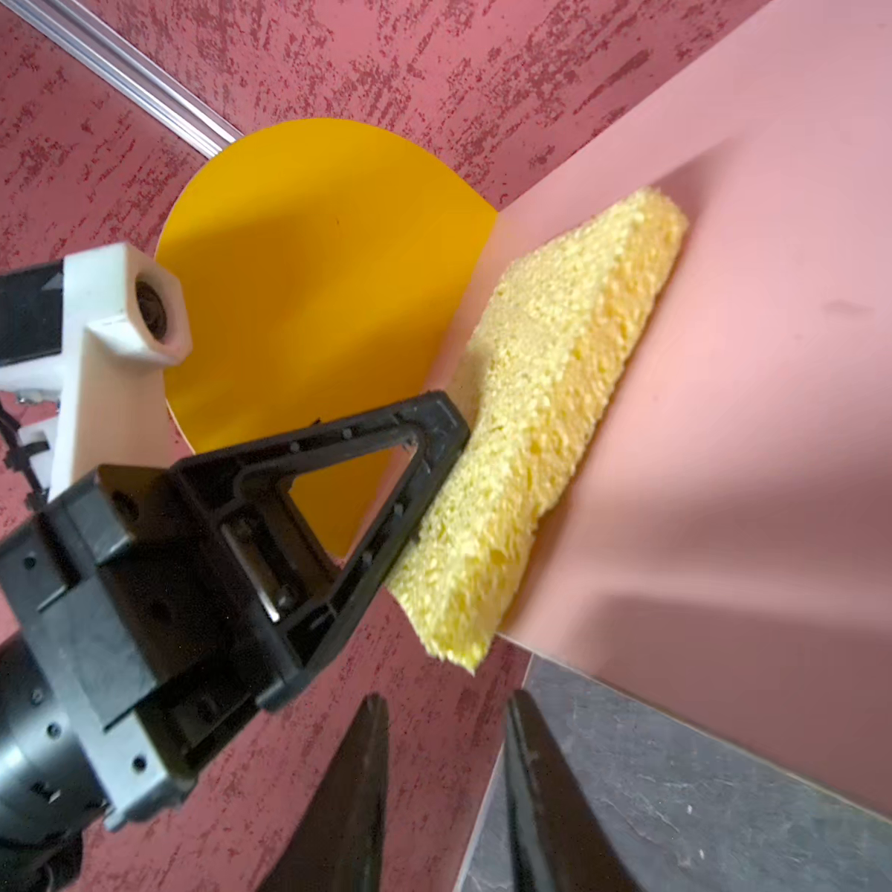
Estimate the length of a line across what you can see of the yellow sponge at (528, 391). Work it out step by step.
Actual span ≈ 12.4 cm
Opposite edges: (415, 630), (619, 202)
Span in the image = sqrt((619 - 415)^2 + (630 - 202)^2) = 474 px
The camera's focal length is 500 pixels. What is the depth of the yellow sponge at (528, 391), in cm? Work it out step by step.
Depth = focal length * actual span / span in the image = 500 * 12.4 / 474 = 13.1 cm
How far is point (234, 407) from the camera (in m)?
0.216
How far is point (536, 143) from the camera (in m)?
0.404
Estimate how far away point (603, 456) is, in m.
0.126
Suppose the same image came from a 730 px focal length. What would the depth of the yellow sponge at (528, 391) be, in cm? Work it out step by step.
Depth = focal length * actual span / span in the image = 730 * 12.4 / 474 = 19.1 cm
